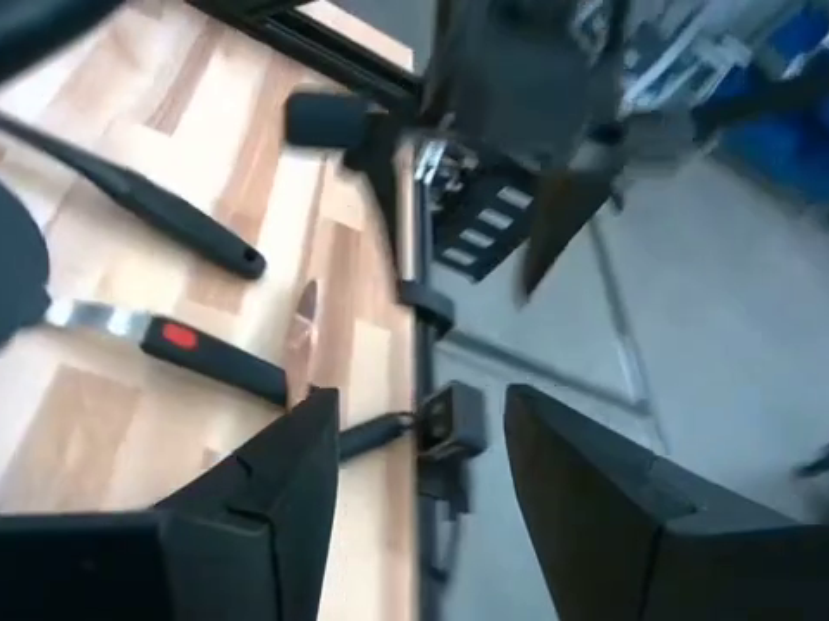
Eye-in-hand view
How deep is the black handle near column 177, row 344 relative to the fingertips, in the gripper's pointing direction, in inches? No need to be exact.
8 inches or so.
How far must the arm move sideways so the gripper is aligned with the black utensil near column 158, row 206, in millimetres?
163 millimetres to the left or so.
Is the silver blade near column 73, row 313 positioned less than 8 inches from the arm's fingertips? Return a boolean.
False
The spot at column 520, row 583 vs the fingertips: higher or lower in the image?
The spot at column 520, row 583 is lower in the image.
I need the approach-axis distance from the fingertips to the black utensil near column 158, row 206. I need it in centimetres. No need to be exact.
29 centimetres from the fingertips.
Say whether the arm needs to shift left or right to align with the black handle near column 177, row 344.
It's left for the black handle near column 177, row 344.
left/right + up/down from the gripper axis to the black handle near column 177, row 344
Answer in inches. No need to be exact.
You'd move 5 inches to the left and 3 inches down.
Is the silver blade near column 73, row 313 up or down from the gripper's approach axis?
For pointing at the silver blade near column 73, row 313, the required vertical shift in gripper coordinates is down.
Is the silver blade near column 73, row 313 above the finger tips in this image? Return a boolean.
True.
